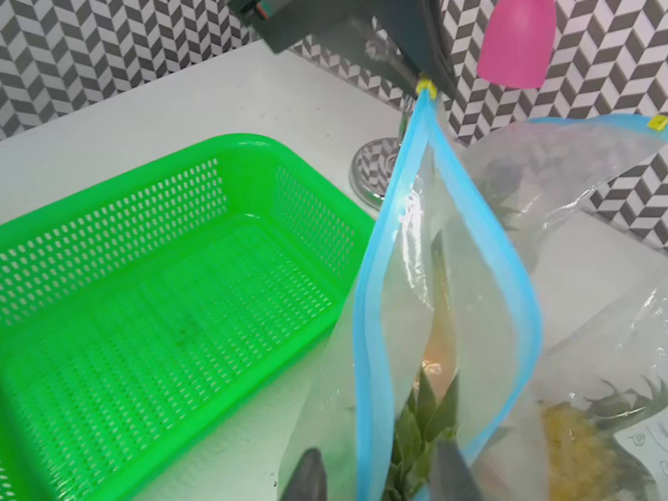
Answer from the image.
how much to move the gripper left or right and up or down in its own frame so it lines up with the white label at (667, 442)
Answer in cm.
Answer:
21.3 to the right / 17.2 down
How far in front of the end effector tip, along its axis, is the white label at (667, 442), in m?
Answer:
0.143
